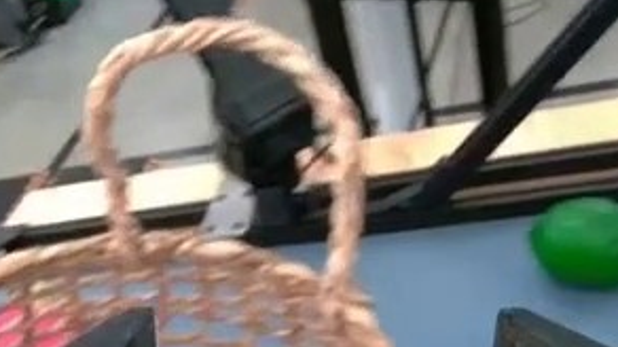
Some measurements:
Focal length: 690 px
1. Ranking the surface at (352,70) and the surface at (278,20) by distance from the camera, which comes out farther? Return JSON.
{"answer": "surface at (278,20)"}
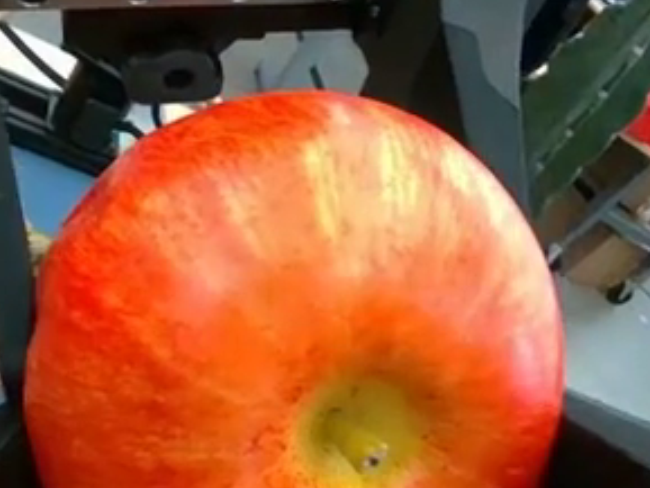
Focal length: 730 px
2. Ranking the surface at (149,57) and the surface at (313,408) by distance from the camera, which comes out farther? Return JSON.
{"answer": "surface at (149,57)"}
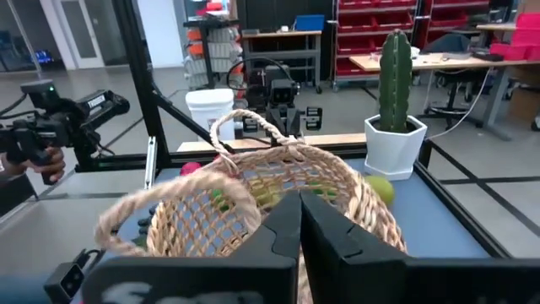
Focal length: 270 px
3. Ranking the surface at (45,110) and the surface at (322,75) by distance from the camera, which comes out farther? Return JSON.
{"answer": "surface at (322,75)"}
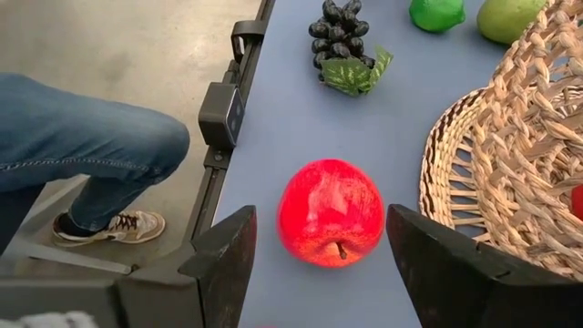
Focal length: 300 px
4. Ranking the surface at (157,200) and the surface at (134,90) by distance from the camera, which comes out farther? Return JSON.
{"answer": "surface at (134,90)"}
